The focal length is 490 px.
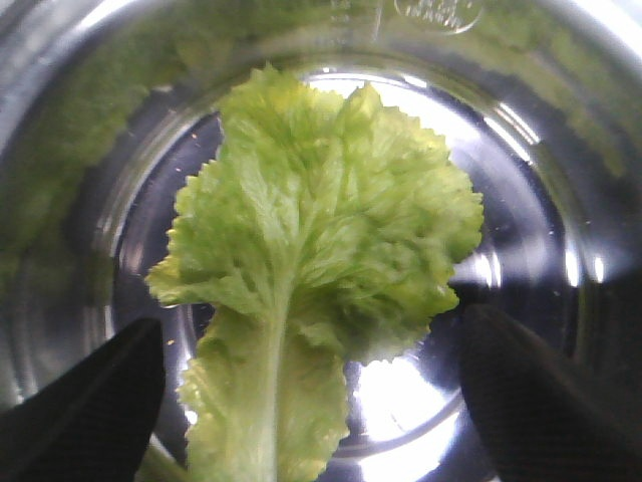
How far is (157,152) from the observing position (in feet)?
0.550

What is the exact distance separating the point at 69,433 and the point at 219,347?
4.19 inches

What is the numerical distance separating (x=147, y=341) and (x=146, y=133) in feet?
0.262

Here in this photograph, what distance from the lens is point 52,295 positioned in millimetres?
147

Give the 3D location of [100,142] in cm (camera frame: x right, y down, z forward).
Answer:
(-6.4, -2.4, 15.6)

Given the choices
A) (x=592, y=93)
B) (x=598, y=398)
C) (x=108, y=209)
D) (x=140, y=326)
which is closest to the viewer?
(x=598, y=398)

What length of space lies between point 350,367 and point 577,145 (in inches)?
4.04

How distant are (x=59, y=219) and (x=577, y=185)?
152 millimetres

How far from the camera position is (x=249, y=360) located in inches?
6.90

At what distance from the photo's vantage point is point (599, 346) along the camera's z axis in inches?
5.86

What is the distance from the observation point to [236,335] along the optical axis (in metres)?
0.180

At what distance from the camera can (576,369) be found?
0.089 m

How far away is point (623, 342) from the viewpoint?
14.1 centimetres

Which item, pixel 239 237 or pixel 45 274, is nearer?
pixel 45 274

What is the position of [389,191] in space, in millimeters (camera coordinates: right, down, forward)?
(30, -10, 182)

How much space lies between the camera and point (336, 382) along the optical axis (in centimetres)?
17.8

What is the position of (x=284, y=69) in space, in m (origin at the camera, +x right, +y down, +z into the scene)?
(-0.009, -0.059, 0.197)

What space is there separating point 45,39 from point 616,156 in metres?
0.154

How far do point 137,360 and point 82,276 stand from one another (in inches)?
2.62

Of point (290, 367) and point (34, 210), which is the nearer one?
point (34, 210)

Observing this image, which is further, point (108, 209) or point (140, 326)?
point (108, 209)

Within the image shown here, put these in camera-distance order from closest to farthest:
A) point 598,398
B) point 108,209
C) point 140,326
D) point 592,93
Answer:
point 598,398
point 140,326
point 592,93
point 108,209

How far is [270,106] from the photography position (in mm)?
195
